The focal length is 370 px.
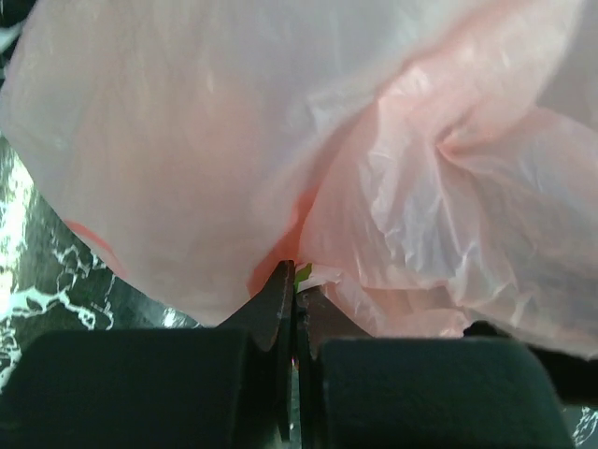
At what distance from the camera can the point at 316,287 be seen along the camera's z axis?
0.386 feet

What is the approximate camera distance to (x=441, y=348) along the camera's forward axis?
34 millimetres

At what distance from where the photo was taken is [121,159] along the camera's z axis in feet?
0.53

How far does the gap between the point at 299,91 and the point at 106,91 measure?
3.36 inches

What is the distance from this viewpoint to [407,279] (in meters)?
0.17

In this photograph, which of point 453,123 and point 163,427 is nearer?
point 163,427

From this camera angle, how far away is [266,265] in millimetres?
165

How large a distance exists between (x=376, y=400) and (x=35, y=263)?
0.607ft

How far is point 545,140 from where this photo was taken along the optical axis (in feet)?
0.60

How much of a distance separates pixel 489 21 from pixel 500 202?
90 mm

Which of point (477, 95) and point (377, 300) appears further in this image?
point (477, 95)

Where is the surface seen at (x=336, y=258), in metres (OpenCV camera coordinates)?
(0.016, 0.014, 0.161)

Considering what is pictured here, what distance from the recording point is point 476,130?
0.615ft

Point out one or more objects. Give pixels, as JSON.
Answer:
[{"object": "film", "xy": [295, 281]}]

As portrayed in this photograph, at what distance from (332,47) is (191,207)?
10.0 centimetres

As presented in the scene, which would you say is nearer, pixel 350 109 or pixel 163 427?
pixel 163 427

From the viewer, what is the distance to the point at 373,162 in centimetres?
16.6

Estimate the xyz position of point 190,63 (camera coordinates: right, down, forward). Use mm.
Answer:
(-51, -76, 166)
